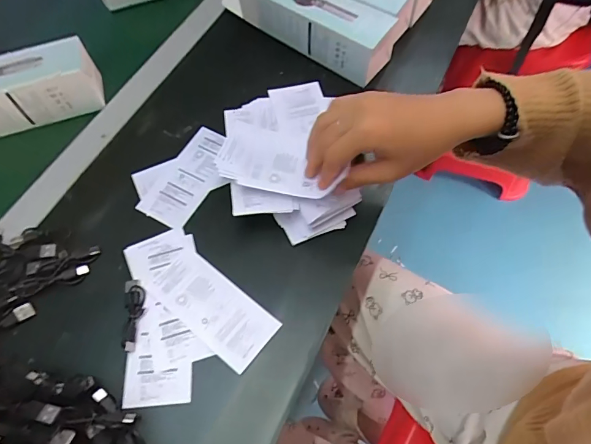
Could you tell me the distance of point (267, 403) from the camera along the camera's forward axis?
33.7 centimetres

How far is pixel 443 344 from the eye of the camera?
520 mm

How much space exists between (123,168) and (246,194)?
0.508 ft

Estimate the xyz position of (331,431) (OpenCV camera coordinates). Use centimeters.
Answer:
(7.1, 41.4, 80.9)

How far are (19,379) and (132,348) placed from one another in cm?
8.9

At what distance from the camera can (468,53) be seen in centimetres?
90.5

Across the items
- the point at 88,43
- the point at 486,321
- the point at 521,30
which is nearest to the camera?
the point at 486,321

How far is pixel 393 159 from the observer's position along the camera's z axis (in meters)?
0.328

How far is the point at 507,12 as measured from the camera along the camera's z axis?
0.922m

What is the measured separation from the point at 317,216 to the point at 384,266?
0.217 metres

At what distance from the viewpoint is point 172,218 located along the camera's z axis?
1.353 feet

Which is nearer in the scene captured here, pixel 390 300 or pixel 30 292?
pixel 30 292

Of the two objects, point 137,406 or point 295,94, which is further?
point 295,94

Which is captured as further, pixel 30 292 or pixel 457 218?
pixel 457 218

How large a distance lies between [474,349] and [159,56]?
525 millimetres

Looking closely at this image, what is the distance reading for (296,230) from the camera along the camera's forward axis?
390 mm

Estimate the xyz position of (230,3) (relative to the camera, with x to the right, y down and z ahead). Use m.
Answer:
(-0.084, -0.281, 0.528)

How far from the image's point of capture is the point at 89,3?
1.881ft

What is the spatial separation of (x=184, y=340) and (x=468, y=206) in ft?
1.765

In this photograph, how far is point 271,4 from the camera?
1.510ft

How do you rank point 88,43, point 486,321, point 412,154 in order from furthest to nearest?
point 88,43 → point 486,321 → point 412,154

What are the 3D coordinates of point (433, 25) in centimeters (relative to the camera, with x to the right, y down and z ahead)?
(19.5, -27.8, 57.9)

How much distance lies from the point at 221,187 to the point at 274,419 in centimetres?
22.4
